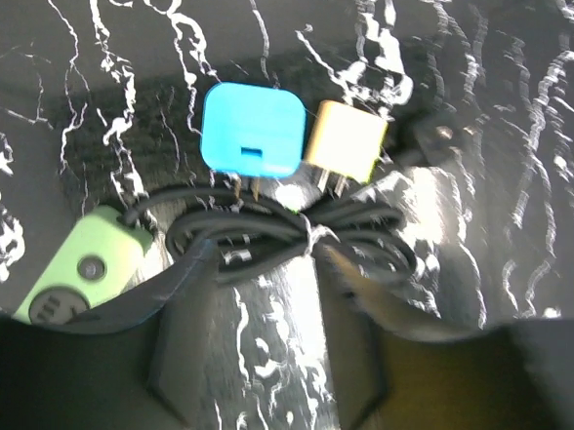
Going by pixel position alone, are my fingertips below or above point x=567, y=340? The fingertips appear above point x=567, y=340 in the frame.
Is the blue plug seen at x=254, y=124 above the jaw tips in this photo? Yes.
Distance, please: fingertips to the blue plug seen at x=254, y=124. About 115 mm straight-line.
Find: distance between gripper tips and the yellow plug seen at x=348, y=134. I estimate 128 mm.
